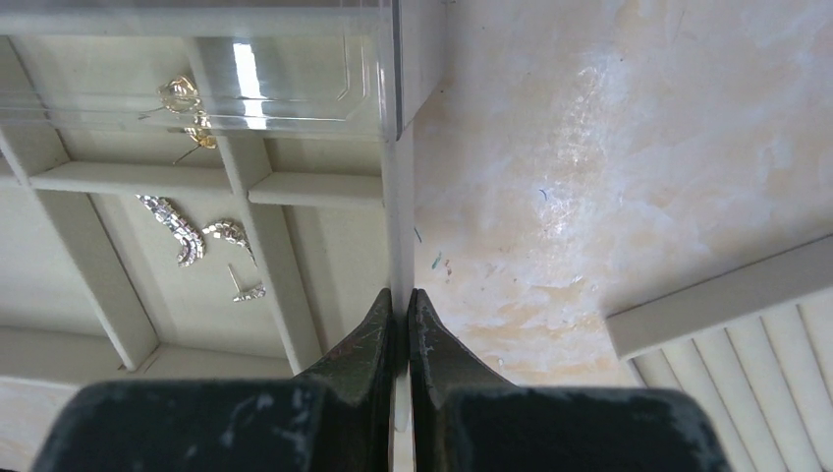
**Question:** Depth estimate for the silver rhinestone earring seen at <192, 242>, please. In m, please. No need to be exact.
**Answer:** ~0.15 m

